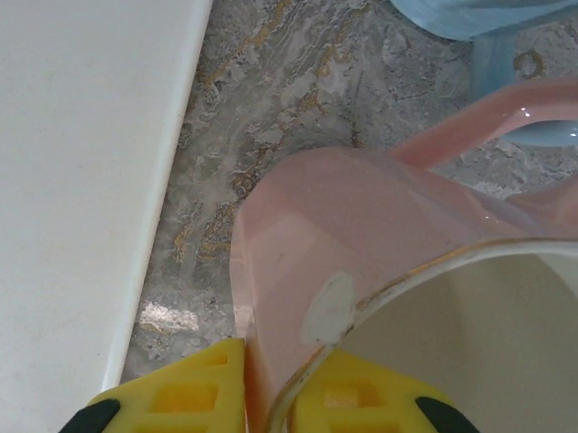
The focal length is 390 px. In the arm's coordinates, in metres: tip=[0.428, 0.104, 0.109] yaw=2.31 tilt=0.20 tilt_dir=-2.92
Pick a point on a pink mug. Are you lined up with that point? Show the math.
Pink mug: at (341, 242)
Going straight down, the gripper lands at: (268, 357)
Offset right in the picture ≈ 0.016 m
Offset up in the picture ≈ 0.031 m
Picture right, in the arm's axes = (cos(yaw), sin(yaw)) = (cos(2.31), sin(2.31)) = (-0.674, 0.739)
Picture up, in the arm's axes = (-sin(yaw), cos(yaw)) = (-0.739, -0.674)
Move = offset right × picture right + offset up × picture up = 0.016 × (-0.674, 0.739) + 0.031 × (-0.739, -0.674) = (-0.034, -0.009) m
Target = tip + move = (0.428, 0.104) + (-0.034, -0.009) = (0.394, 0.095) m
Length of the move = √((-0.034)² + (-0.009)²) = 0.035 m
Lined up (within 0.02 m)? 0.035 ≥ 0.02, so no
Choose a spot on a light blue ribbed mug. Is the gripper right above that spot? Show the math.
Light blue ribbed mug: at (479, 4)
Going straight down, the gripper lands at: (268, 357)
Offset right in the picture ≈ 0.076 m
Offset up in the picture ≈ 0.089 m
Picture right, in the arm's axes = (cos(yaw), sin(yaw)) = (cos(2.31), sin(2.31)) = (-0.674, 0.739)
Picture up, in the arm's axes = (-sin(yaw), cos(yaw)) = (-0.739, -0.674)
Move = offset right × picture right + offset up × picture up = 0.076 × (-0.674, 0.739) + 0.089 × (-0.739, -0.674) = (-0.117, -0.004) m
Target = tip + move = (0.428, 0.104) + (-0.117, -0.004) = (0.311, 0.100) m
Length of the move = √((-0.117)² + (-0.004)²) = 0.117 m
Lined up (within 0.02 m)? 0.117 ≥ 0.02, so no
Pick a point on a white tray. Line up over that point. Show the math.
White tray: at (46, 172)
Going straight down, the gripper lands at: (268, 357)
Offset right in the picture ≈ -0.083 m
Offset up in the picture ≈ 0.034 m
Picture right, in the arm's axes = (cos(yaw), sin(yaw)) = (cos(2.31), sin(2.31)) = (-0.674, 0.739)
Picture up, in the arm's axes = (-sin(yaw), cos(yaw)) = (-0.739, -0.674)
Move = offset right × picture right + offset up × picture up = -0.083 × (-0.674, 0.739) + 0.034 × (-0.739, -0.674) = (0.031, -0.084) m
Target = tip + move = (0.428, 0.104) + (0.031, -0.084) = (0.459, 0.020) m
Length of the move = √(0.031² + (-0.084)²) = 0.090 m
Lined up already (within 0.02 m)? 0.090 ≥ 0.02, so no
